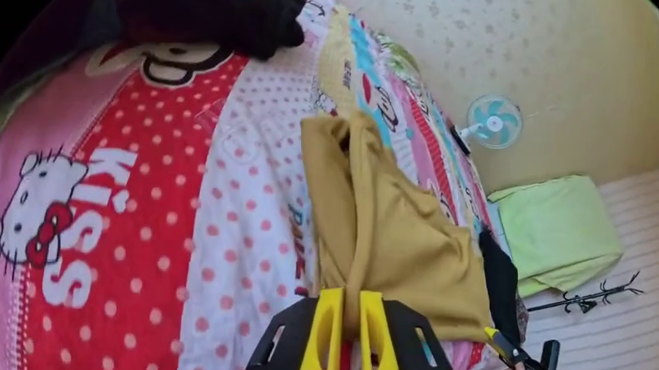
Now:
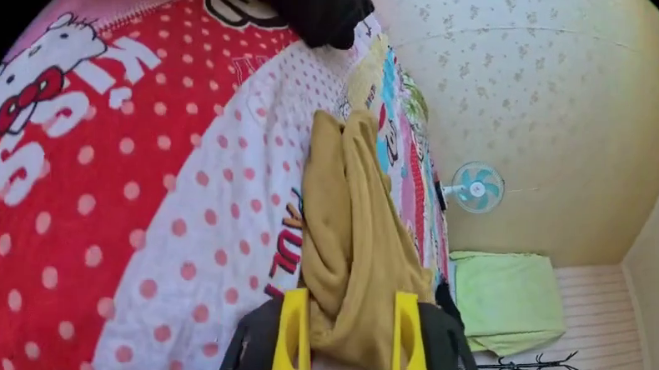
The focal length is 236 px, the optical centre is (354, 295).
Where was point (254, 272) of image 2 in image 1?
[280, 281]
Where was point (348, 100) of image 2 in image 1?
[322, 91]
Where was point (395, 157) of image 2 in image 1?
[396, 122]
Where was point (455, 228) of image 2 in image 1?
[486, 169]
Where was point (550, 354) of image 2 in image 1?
[613, 279]
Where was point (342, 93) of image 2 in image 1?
[313, 88]
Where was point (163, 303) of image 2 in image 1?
[216, 331]
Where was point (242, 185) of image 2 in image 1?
[247, 218]
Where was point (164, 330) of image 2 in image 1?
[222, 348]
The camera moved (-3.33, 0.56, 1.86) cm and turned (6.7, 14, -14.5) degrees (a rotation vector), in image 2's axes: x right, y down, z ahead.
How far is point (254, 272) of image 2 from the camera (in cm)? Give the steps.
Same point in image 1: (280, 281)
Lens distortion: small
Without the rotation = (280, 281) rotated by (-6.7, -14, 14.5) degrees = (214, 281)
Disparity in x = 214 - 254 = -40 px
Pixels from centre = 214 - 354 = -140 px
Depth = (focal length · move right - pixels from centre · move ahead) / disparity = (236 · (-3.33) - (-140) · 1.86) / (-40) = (-785.88 - (-260.4)) / (-40) = -525.48 / (-40) = 13.1 cm
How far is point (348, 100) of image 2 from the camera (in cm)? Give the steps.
Same point in image 1: (322, 91)
Lens distortion: too large to triangulate
Depth by eye ≈ 29.7 cm
